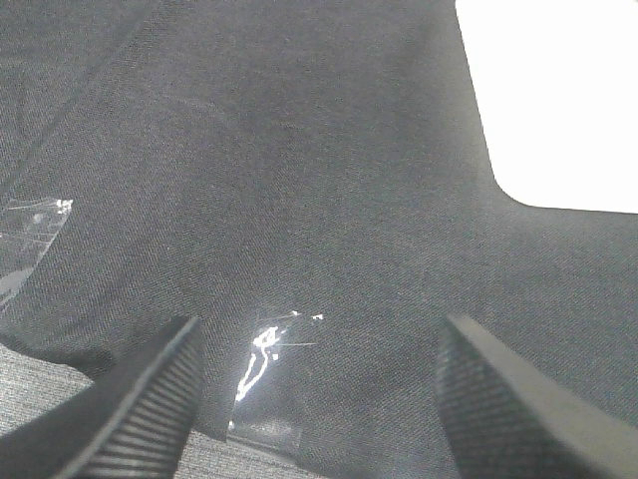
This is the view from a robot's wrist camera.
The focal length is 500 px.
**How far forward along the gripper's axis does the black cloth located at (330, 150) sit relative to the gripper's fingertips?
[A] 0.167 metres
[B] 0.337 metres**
[B] 0.337 metres

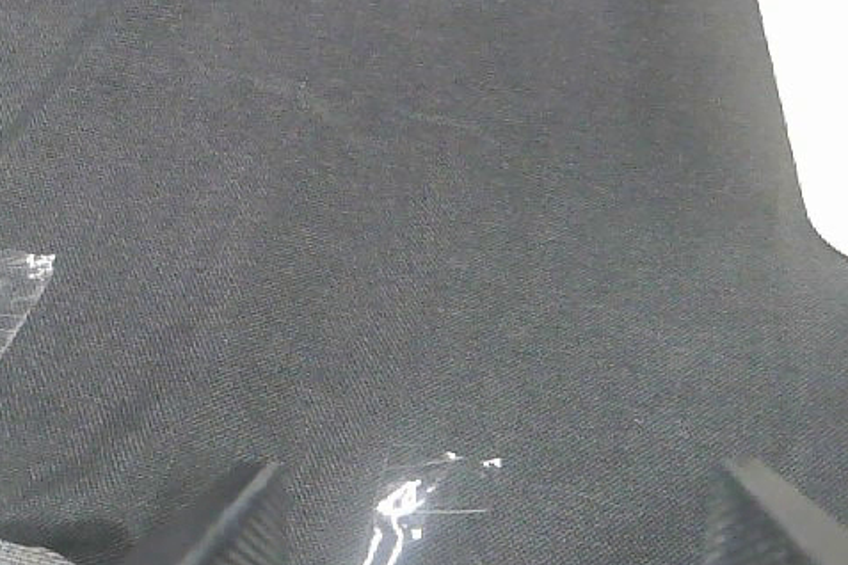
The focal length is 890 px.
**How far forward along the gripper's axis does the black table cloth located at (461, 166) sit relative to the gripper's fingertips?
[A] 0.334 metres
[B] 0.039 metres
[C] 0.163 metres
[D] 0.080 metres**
[A] 0.334 metres

